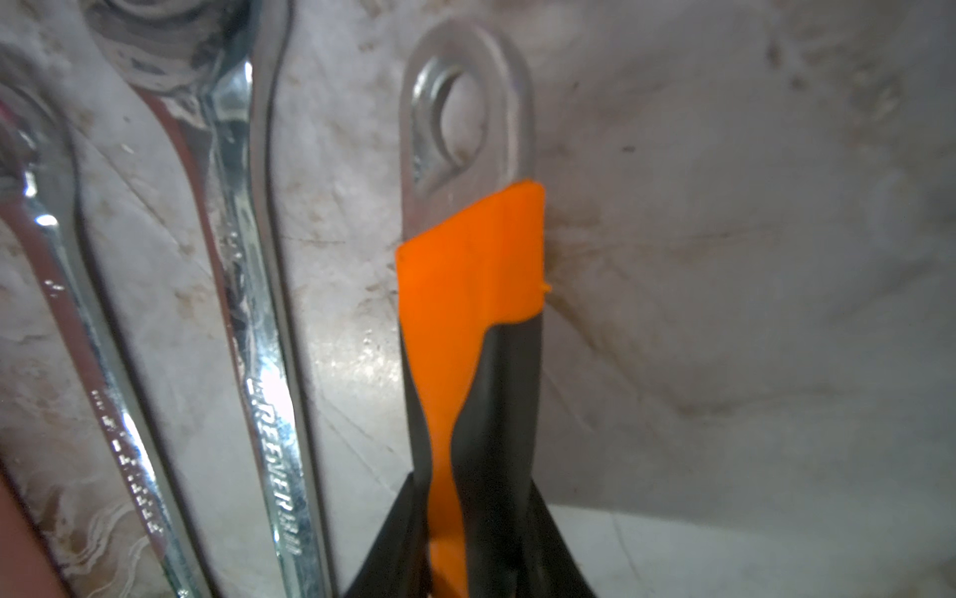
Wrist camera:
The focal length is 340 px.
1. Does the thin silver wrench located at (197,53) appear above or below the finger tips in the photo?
above
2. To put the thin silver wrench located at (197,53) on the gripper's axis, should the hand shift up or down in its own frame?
up
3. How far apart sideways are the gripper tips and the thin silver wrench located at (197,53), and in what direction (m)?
left by 0.058 m
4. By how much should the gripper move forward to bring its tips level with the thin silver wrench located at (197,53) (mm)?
approximately 20 mm
